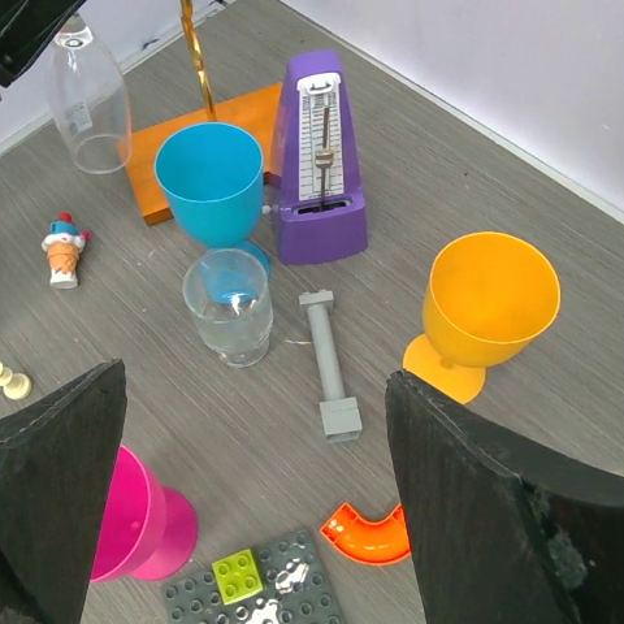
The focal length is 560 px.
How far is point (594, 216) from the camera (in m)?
0.58
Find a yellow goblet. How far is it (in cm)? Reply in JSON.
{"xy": [482, 299], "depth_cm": 43.9}
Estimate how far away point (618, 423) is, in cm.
48.6
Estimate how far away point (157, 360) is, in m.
0.55
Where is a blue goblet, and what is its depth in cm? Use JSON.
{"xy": [208, 176], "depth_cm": 49.1}
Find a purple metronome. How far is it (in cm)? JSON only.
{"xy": [319, 156], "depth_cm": 46.8}
